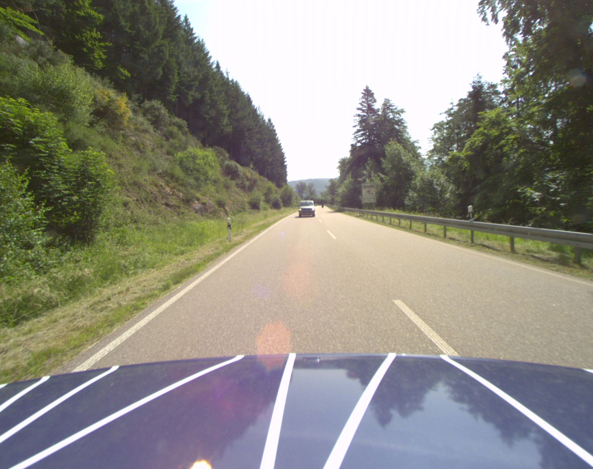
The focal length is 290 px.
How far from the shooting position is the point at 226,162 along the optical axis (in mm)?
54279

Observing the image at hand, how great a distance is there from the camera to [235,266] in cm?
825

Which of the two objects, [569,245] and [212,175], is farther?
[212,175]

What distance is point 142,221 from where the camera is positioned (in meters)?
13.3

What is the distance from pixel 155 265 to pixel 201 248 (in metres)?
4.30

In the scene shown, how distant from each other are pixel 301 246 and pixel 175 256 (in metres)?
4.69

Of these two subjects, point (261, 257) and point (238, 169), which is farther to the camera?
point (238, 169)

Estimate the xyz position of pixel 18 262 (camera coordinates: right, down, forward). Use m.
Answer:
(-5.38, 0.52, 5.73)

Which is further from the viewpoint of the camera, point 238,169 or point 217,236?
point 238,169

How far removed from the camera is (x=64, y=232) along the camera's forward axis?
8732 millimetres

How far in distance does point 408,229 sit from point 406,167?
1145 inches

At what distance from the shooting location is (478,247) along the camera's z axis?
383 inches

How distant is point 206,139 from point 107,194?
58.3 m

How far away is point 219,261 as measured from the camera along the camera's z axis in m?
9.31

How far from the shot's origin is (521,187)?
55.7 feet

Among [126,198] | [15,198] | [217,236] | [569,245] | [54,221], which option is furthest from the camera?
[217,236]

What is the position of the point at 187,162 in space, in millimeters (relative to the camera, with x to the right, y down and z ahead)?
(-10900, -7292, 28925)

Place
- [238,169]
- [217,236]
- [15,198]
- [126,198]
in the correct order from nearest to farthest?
[15,198] → [126,198] → [217,236] → [238,169]

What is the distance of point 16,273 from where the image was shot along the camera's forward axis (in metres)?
6.22

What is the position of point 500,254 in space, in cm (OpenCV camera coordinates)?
(601, 55, 884)

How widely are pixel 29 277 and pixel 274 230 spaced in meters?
13.0

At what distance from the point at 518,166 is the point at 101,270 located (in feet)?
72.1

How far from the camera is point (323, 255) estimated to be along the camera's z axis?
31.1 ft
